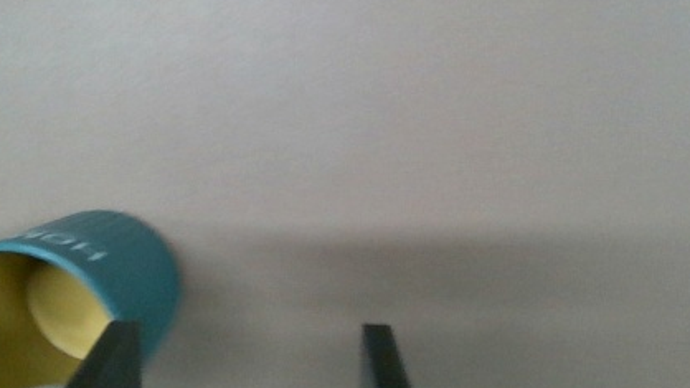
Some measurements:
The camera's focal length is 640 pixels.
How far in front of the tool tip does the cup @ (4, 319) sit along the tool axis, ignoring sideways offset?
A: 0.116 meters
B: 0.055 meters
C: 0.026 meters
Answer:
A
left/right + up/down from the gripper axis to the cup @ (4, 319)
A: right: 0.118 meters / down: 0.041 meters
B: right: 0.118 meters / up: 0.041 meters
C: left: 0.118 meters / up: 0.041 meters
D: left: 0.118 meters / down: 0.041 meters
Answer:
D
